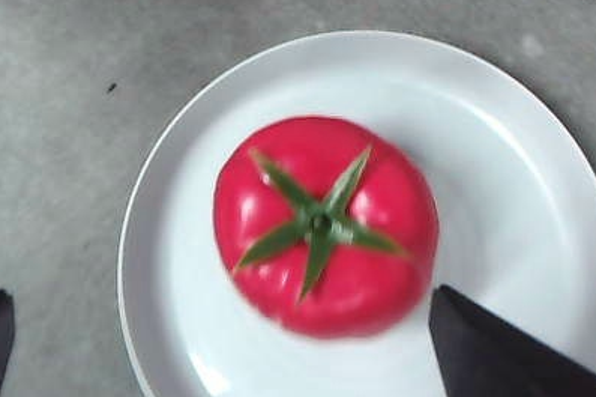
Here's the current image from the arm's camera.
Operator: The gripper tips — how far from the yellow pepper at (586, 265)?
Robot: Not found
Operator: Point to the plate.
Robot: (511, 179)
